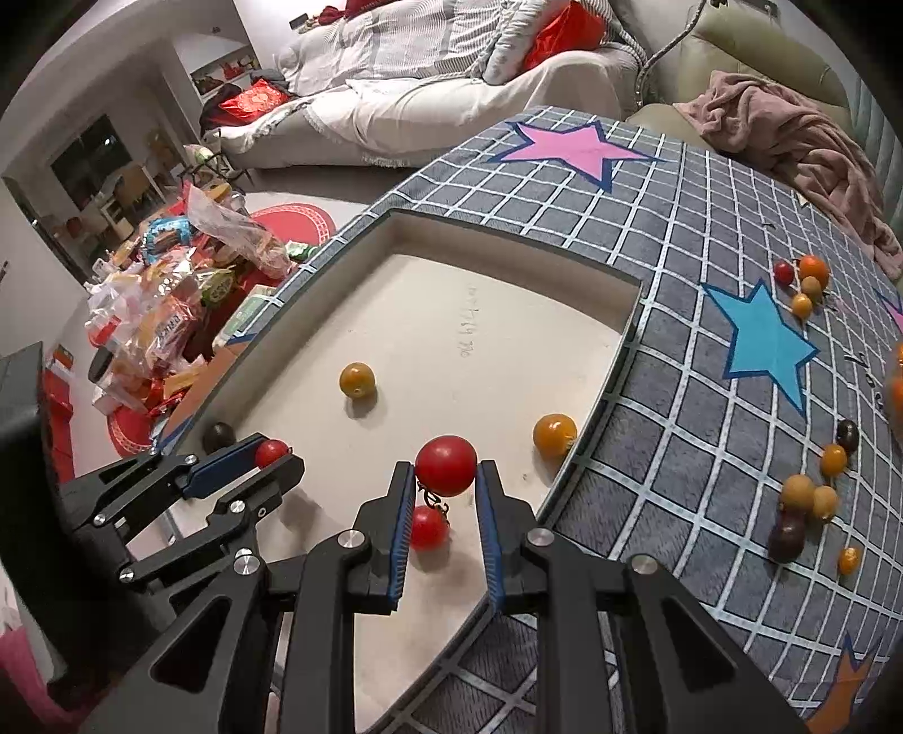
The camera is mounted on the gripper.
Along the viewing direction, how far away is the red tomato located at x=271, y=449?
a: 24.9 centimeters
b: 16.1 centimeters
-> b
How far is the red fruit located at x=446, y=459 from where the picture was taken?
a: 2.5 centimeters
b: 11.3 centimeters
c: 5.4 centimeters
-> b
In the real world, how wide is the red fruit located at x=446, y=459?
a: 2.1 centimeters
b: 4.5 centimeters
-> a
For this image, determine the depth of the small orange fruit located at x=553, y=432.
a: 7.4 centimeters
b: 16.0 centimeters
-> b
